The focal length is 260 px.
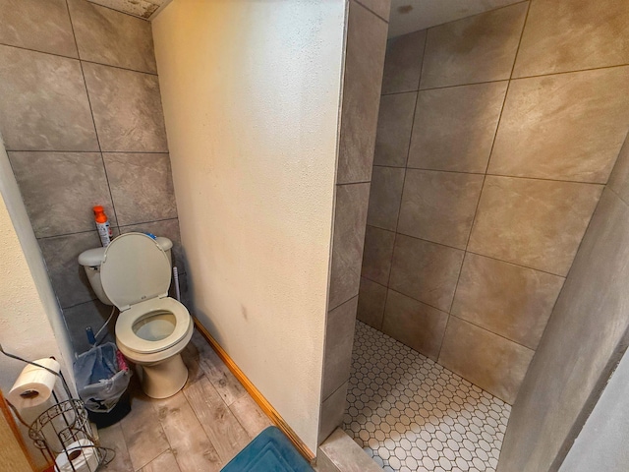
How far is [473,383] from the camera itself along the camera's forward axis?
1.52 m

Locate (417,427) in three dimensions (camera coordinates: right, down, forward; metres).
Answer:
(0.50, 0.94, 1.26)

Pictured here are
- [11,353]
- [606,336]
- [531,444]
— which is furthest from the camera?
[11,353]

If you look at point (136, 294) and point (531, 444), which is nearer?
point (531, 444)

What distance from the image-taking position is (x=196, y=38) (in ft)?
3.66

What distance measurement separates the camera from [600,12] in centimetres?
91

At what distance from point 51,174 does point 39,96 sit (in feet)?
1.20

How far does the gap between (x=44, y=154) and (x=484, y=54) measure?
7.18 feet

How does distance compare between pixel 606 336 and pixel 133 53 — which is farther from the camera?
pixel 133 53

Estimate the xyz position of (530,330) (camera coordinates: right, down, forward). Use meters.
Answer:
(1.05, 0.46, 1.26)

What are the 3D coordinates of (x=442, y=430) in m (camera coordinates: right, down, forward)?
(0.63, 0.95, 1.26)

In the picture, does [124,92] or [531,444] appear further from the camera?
[124,92]

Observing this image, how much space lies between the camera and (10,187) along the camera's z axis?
1.00 m

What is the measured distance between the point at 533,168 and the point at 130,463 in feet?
7.30

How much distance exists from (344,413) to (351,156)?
4.16 ft

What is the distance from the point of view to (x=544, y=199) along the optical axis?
1.12m

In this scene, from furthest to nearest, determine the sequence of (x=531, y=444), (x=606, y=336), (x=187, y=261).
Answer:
(x=187, y=261) → (x=531, y=444) → (x=606, y=336)

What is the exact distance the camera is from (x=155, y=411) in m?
1.39

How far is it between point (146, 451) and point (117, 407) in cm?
29

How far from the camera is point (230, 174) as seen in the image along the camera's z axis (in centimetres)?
113

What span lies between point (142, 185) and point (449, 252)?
1.90 metres

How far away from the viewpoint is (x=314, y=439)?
1.11 meters

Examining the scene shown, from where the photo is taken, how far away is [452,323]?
1530 millimetres
